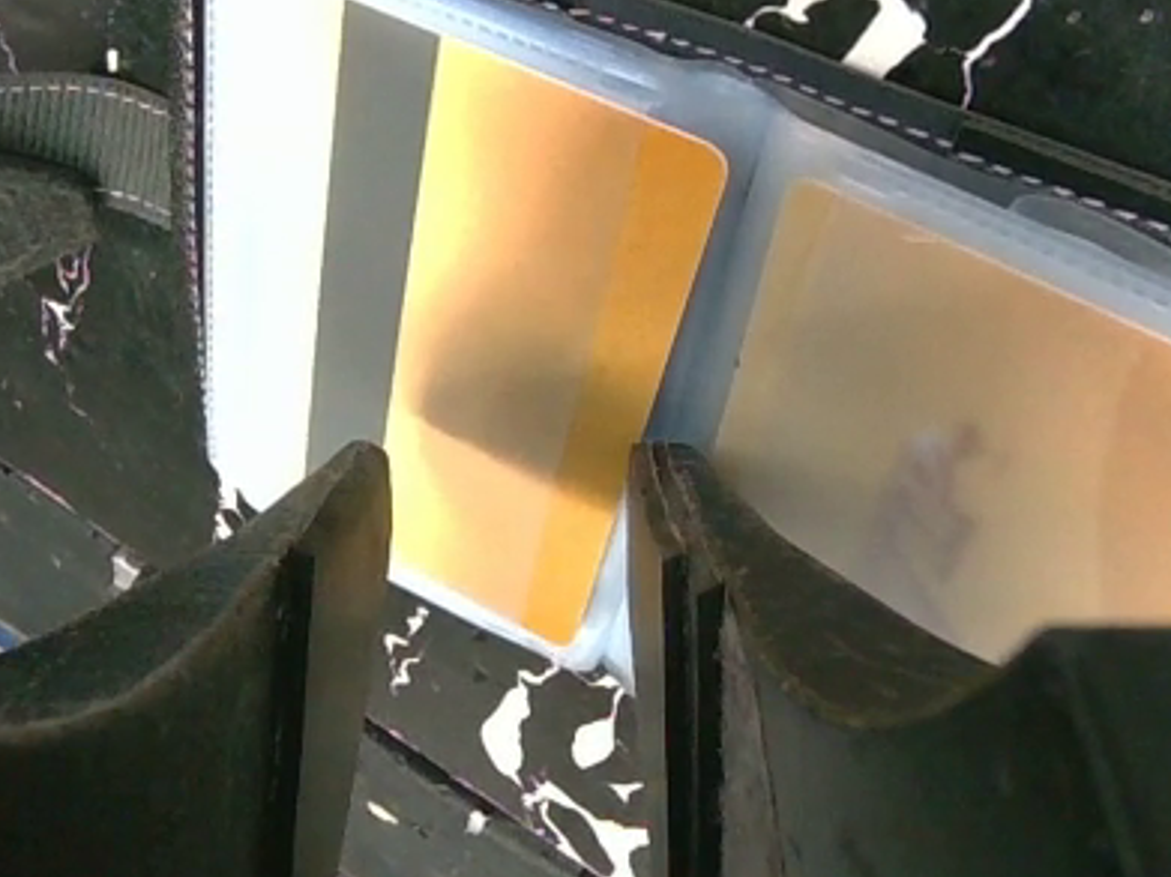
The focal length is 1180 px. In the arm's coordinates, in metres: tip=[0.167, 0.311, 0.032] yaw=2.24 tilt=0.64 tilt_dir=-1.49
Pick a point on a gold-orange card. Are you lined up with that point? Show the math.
Gold-orange card: at (525, 318)
Going straight down, the gripper lands at: (535, 433)
Gap right in the image ~ -0.002 m
Gap up in the image ~ 0.017 m
Image right, in the arm's axes = (cos(yaw), sin(yaw)) = (cos(2.24), sin(2.24)) = (-0.620, 0.784)
Image up, in the arm's axes = (-sin(yaw), cos(yaw)) = (-0.784, -0.620)
Move = gap right * image right + gap up * image up = -0.002 * (-0.620, 0.784) + 0.017 * (-0.784, -0.620) = (-0.012, -0.012) m
Target = tip + move = (0.167, 0.311) + (-0.012, -0.012) = (0.155, 0.299) m
Distance to move = sqrt((-0.012)**2 + (-0.012)**2) = 0.017 m
Lined up (within 0.02 m)? 0.017 < 0.02, so yes
